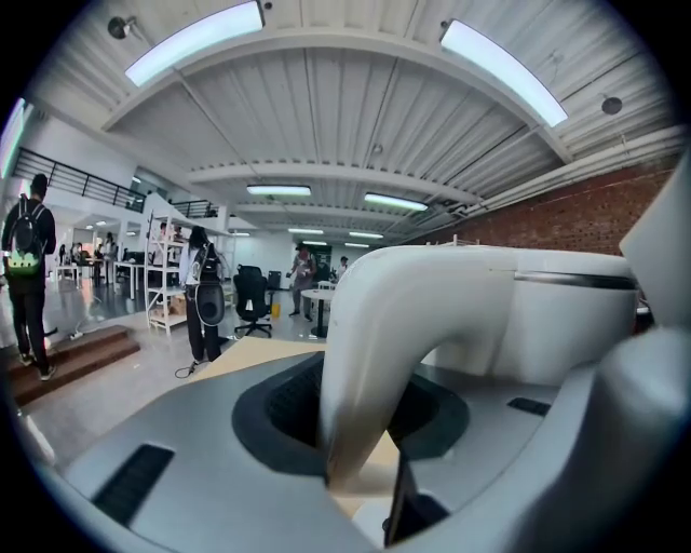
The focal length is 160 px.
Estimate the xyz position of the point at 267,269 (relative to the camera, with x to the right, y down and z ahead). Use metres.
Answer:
(-2.590, -0.175, 4.896)

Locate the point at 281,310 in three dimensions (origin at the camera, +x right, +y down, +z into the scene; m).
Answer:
(-1.730, 0.921, 3.987)

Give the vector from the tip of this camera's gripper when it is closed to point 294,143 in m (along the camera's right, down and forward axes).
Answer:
(-0.750, -1.868, 1.712)

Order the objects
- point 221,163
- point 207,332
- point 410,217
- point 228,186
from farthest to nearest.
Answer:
point 410,217 > point 228,186 > point 221,163 > point 207,332

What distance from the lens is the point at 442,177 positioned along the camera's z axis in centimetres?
233.4

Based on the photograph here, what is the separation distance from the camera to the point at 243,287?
2232 millimetres

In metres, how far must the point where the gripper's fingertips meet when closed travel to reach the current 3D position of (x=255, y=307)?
2.660

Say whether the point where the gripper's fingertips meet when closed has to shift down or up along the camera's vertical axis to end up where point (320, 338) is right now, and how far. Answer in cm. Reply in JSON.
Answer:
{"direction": "down", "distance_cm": 102.8}

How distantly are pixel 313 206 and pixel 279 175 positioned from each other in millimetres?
1880

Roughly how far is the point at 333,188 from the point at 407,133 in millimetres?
1971

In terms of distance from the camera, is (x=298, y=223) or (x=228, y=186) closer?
(x=228, y=186)

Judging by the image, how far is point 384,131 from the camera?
5.113 ft

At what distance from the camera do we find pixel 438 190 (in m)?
2.518

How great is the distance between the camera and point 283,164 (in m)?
2.273

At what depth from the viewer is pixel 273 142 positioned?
176.3cm

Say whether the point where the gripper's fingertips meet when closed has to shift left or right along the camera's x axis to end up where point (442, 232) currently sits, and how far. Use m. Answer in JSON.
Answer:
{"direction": "right", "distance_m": 2.485}

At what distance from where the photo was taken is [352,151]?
2012 mm

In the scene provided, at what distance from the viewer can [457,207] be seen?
9.274ft

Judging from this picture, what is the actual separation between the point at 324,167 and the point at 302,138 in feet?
2.081

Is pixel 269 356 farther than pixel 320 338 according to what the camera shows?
No

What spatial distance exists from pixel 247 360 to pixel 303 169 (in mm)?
2699

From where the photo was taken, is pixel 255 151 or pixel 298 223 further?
pixel 298 223

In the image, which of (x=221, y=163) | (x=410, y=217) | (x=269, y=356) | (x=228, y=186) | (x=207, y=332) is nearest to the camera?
(x=269, y=356)

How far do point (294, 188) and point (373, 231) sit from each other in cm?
288.4

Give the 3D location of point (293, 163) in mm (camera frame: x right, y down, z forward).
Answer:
(-900, -1820, 2288)

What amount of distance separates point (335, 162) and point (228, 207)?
10.595ft

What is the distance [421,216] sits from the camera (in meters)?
3.858
